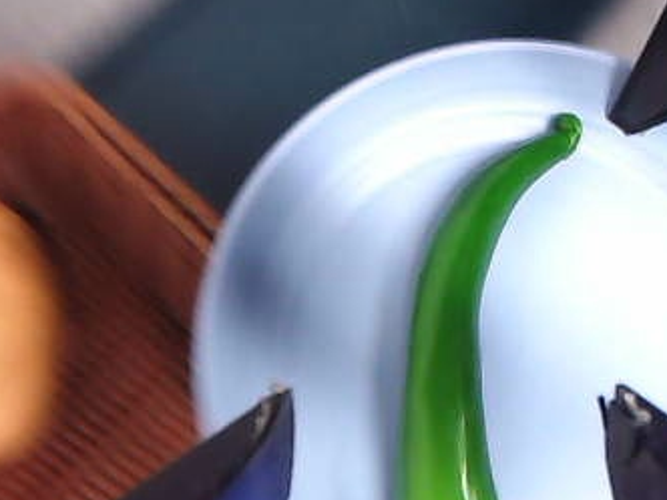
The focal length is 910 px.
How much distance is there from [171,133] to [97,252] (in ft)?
0.204

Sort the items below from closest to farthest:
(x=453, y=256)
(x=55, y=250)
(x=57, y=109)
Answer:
(x=453, y=256), (x=57, y=109), (x=55, y=250)

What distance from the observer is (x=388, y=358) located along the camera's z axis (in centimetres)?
31.2

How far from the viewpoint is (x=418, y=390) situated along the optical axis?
0.285 meters

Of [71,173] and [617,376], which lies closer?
[617,376]

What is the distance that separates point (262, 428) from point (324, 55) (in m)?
0.322

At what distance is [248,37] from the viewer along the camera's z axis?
424 millimetres

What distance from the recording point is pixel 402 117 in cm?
33.2

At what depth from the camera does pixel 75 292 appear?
386 millimetres

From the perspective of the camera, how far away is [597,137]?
1.150 ft

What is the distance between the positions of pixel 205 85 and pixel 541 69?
0.531 feet

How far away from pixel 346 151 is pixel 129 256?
0.335 ft

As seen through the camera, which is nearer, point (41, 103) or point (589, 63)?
point (589, 63)

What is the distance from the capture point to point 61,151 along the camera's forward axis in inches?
14.34

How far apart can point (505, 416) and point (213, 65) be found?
8.38 inches

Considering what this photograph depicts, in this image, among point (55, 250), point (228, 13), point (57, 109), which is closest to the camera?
point (57, 109)

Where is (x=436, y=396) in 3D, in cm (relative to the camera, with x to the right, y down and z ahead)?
(3.2, 4.5, 28.0)

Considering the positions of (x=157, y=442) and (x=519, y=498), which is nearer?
(x=519, y=498)

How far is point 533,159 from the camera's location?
312 millimetres

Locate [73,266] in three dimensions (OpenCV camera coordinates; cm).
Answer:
(-10.5, 0.6, 39.0)

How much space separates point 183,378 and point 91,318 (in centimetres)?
4.6

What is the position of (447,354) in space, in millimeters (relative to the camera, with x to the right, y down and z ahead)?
(35, 33, 282)

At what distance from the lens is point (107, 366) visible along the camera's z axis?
37.2 centimetres
